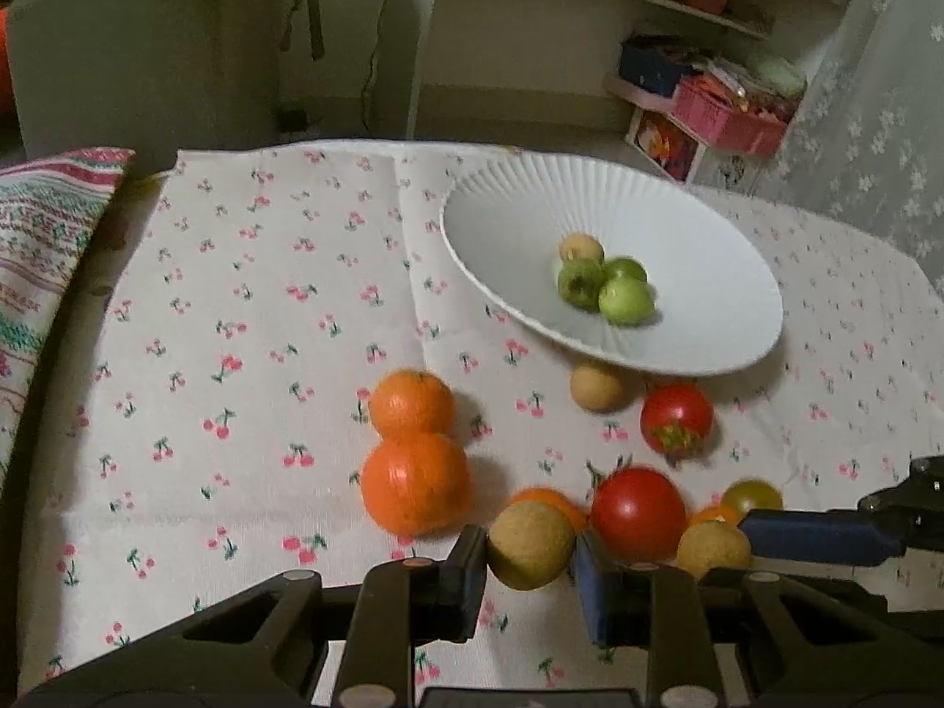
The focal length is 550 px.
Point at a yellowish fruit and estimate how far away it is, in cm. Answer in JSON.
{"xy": [531, 536], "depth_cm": 14.8}
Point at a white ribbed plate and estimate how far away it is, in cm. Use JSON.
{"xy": [507, 216], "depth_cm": 32.8}
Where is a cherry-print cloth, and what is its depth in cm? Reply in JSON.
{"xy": [209, 437], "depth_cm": 21.8}
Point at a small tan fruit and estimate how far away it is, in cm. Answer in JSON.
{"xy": [714, 543], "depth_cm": 17.0}
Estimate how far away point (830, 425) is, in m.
0.315
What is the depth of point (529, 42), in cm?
114.2
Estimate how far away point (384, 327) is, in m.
0.282
